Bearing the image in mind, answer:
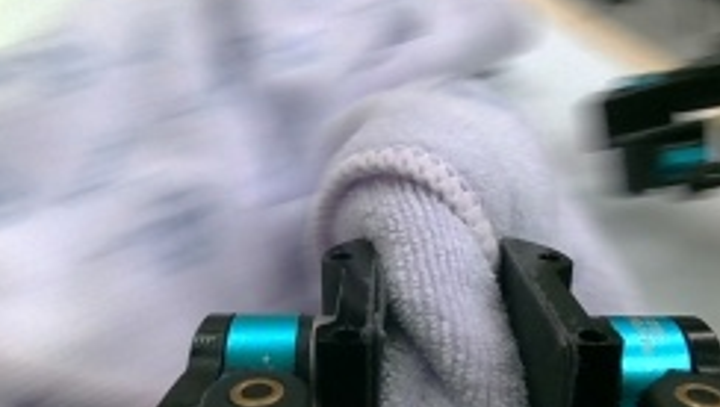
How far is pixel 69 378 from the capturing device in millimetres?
126

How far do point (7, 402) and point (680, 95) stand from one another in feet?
0.837

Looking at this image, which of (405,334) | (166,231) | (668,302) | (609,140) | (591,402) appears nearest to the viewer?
(591,402)

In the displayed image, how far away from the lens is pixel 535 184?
0.134 metres

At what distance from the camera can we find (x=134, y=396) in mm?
132

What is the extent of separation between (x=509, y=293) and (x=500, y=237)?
0.71 inches

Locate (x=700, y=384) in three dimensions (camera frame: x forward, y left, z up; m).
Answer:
(0.069, -0.038, -0.020)

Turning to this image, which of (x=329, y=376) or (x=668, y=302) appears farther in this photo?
(x=668, y=302)

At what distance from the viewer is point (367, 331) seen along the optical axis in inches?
3.06

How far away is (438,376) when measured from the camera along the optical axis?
91mm

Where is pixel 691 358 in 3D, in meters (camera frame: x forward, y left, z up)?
(0.077, -0.041, -0.019)

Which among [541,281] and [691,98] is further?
[691,98]

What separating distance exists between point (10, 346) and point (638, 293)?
21.0 cm

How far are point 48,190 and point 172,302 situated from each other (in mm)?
47

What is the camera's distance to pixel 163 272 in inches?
6.58

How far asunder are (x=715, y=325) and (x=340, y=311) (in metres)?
0.210

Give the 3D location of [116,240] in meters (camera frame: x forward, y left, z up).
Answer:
(0.169, 0.064, -0.010)

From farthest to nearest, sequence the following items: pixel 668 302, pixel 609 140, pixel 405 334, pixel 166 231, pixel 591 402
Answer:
pixel 609 140 → pixel 668 302 → pixel 166 231 → pixel 405 334 → pixel 591 402

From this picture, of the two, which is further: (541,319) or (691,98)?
(691,98)

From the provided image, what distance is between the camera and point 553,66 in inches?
14.58

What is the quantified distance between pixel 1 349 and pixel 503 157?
113 mm

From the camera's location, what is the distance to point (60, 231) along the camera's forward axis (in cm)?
16.6

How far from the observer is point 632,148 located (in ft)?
0.779
